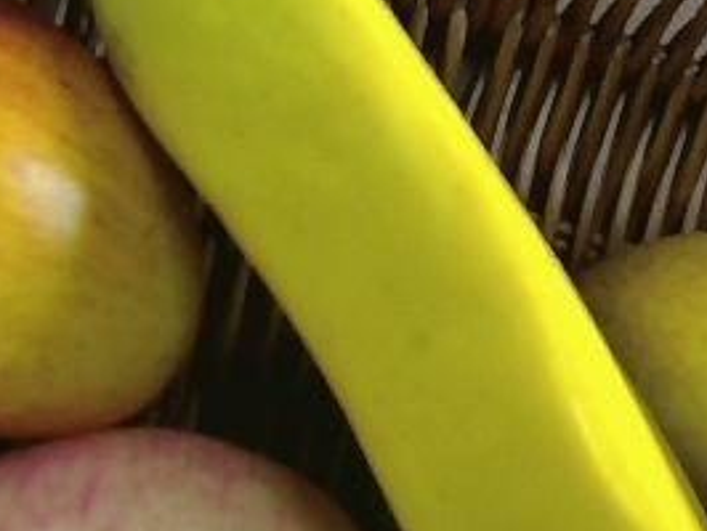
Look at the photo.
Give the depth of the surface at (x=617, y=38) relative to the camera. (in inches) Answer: 6.9
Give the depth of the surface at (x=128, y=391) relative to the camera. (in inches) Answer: 5.9
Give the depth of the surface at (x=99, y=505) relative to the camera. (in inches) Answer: 5.3
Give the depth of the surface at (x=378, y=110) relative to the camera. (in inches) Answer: 4.8
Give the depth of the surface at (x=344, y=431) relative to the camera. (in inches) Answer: 7.5
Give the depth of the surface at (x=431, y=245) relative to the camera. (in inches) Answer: 4.7
